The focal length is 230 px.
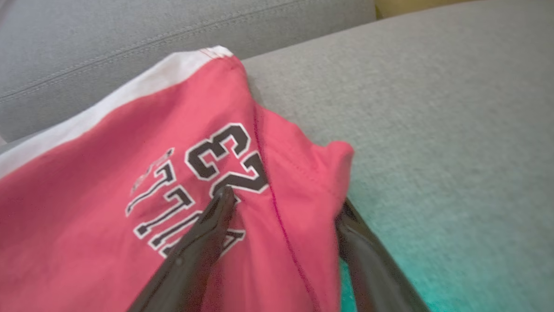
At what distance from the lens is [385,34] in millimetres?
155

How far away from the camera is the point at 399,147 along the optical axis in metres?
0.10

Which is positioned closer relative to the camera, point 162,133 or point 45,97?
point 162,133

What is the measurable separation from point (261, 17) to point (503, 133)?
249 mm

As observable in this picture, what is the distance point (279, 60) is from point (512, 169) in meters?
0.13

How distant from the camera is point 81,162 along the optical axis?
0.412 feet

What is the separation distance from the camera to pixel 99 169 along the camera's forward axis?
12.7cm

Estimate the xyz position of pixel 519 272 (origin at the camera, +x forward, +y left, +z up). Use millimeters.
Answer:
(72, -83, -40)

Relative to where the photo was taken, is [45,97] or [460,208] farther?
[45,97]

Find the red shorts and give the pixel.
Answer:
(94, 198)

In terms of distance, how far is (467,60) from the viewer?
129 mm

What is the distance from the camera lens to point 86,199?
4.81 inches

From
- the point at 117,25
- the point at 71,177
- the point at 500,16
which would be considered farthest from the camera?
the point at 117,25

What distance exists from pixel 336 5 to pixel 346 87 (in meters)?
0.20

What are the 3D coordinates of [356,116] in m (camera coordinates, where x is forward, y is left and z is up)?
(0.117, -0.040, 0.020)

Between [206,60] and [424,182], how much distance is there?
0.464ft

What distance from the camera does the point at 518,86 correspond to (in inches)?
4.47

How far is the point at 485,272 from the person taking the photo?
0.07 m
